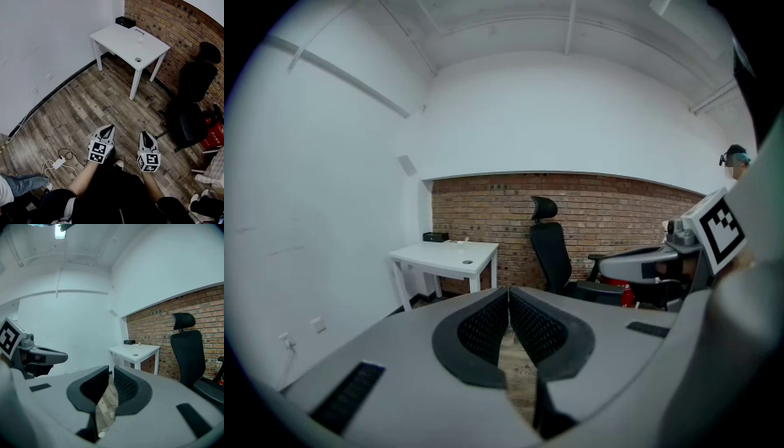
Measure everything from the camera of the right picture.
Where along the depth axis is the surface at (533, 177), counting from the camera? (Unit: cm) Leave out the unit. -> 118.9
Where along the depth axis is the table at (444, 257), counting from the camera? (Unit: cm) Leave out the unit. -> 87.8
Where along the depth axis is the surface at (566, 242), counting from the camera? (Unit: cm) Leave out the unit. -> 118.6
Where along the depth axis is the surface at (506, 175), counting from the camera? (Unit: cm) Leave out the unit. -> 122.8
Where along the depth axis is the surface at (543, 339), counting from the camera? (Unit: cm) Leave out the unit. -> 6.2
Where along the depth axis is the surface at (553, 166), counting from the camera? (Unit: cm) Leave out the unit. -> 101.3
